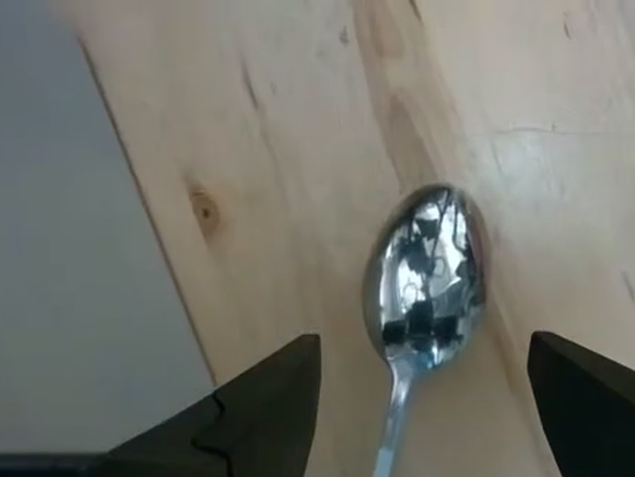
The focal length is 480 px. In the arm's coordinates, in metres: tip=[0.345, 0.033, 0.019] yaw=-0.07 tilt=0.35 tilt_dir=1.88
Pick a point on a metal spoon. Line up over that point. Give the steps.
Metal spoon: pixel (423, 285)
Going straight down, the gripper lands at: (429, 337)
Gap right in the picture ≈ -0.002 m
Gap up in the picture ≈ 0.014 m
Picture right, in the arm's axes = (cos(yaw), sin(yaw)) = (cos(-0.07), sin(-0.07)) = (0.998, -0.070)
Picture up, in the arm's axes = (-sin(yaw), cos(yaw)) = (0.070, 0.998)
Move = gap right × picture right + gap up × picture up = -0.002 × (0.998, -0.070) + 0.014 × (0.070, 0.998) = (-0.001, 0.014) m
Target = tip + move = (0.345, 0.033) + (-0.001, 0.014) = (0.344, 0.047) m
Distance to move = √((-0.001)² + 0.014²) = 0.014 m
Lined up before moving (within 0.02 m)? 0.014 < 0.02, so yes
